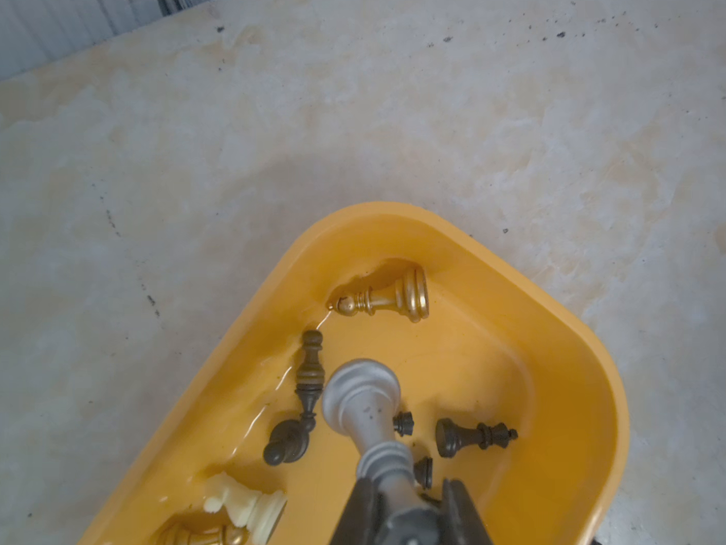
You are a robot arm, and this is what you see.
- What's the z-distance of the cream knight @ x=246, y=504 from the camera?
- 17.2 centimeters
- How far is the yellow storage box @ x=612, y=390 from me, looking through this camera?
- 13.2 centimeters
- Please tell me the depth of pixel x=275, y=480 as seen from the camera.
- 18.9 centimeters
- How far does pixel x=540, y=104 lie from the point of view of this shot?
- 22.5 centimeters
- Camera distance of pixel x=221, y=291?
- 21.0 centimeters
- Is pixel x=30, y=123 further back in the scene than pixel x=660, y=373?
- Yes
